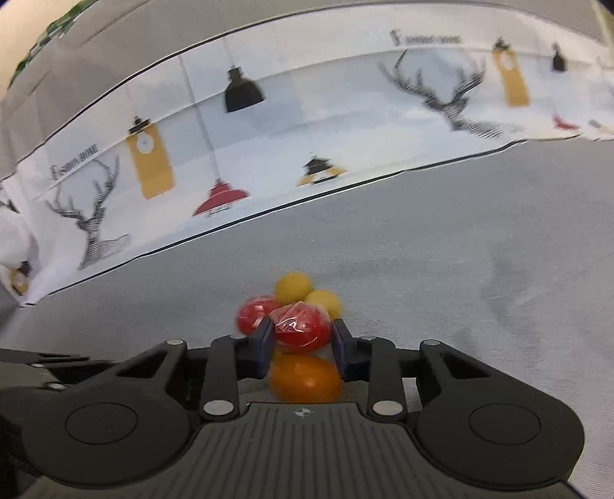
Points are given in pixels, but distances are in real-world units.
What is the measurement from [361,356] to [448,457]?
6.0 cm

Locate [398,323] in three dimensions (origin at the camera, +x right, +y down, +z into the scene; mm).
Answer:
(60, 42, 174)

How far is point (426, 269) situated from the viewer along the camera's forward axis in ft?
0.65

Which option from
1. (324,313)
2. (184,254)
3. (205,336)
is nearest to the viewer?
(324,313)

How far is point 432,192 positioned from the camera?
263 millimetres

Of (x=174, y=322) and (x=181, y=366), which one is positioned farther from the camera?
(x=174, y=322)

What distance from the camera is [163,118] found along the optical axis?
13.74 inches

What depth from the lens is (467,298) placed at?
170 mm

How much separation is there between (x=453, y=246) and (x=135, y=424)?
22.8 cm

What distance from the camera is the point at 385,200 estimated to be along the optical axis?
0.27 metres

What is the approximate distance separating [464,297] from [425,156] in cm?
21.4

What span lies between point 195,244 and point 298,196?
0.13 meters

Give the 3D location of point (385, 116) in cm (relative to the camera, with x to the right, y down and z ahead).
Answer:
(11.6, -20.0, 36.2)

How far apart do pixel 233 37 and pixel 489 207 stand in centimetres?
38.4

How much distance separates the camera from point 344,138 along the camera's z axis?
36.7 cm

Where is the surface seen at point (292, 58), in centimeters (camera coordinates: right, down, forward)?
(-1.5, -27.3, 32.5)

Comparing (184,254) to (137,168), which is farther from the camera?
(137,168)

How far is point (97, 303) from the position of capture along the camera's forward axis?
10.99 inches

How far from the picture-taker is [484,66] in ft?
1.04

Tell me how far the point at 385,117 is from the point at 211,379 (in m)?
0.40

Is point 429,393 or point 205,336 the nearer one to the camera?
point 429,393

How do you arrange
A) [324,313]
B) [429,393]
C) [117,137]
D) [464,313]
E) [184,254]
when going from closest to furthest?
[429,393] < [324,313] < [464,313] < [184,254] < [117,137]

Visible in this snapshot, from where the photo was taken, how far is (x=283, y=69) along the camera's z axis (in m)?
0.33
